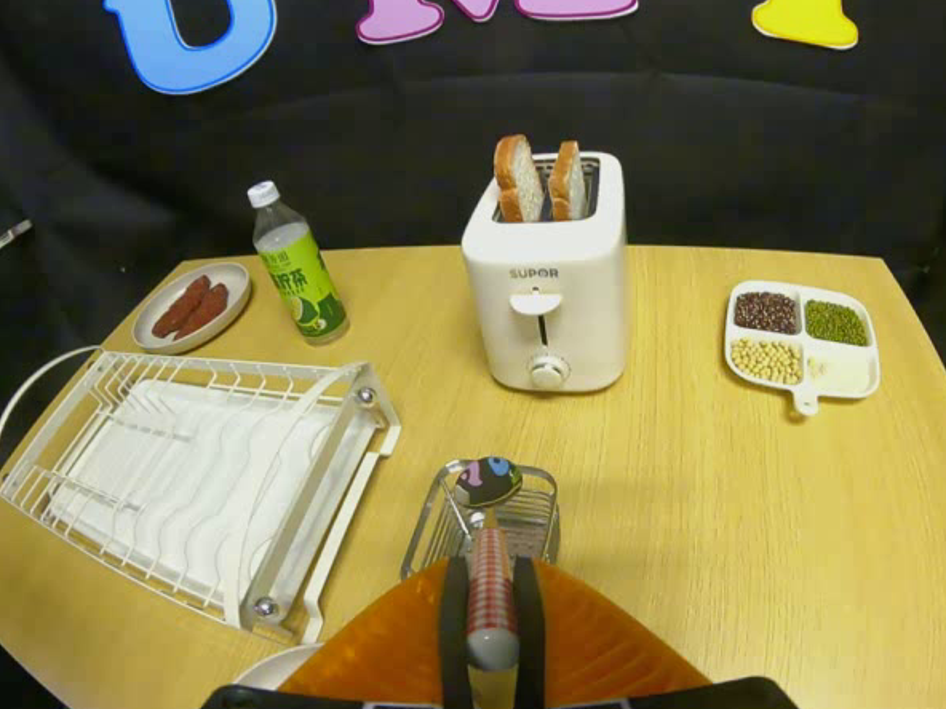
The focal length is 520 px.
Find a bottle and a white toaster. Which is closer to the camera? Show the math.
Bottle: at (286, 246), depth ≈ 46.2 cm
White toaster: at (542, 262), depth ≈ 34.6 cm
Comparison: 34.6 < 46.2
Closer to the camera: white toaster
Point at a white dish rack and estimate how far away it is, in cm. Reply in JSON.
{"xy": [195, 467], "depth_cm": 42.7}
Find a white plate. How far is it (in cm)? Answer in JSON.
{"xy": [230, 275], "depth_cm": 68.4}
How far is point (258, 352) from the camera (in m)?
0.559
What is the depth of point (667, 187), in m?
0.641
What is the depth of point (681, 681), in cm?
7.3
